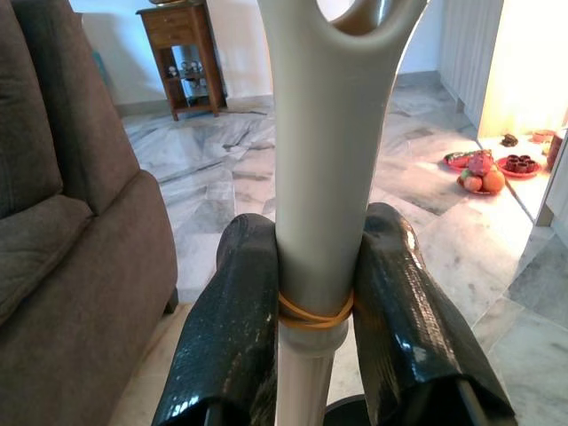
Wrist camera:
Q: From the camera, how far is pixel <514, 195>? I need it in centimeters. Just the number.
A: 133.3
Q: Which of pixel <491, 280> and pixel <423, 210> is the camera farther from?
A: pixel <423, 210>
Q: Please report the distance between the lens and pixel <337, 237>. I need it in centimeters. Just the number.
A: 7.7
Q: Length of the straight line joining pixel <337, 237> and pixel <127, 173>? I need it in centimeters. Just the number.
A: 83.0
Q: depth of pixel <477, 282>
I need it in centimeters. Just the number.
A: 103.3
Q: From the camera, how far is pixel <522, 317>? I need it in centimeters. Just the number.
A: 92.9
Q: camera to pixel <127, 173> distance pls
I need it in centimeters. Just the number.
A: 81.1
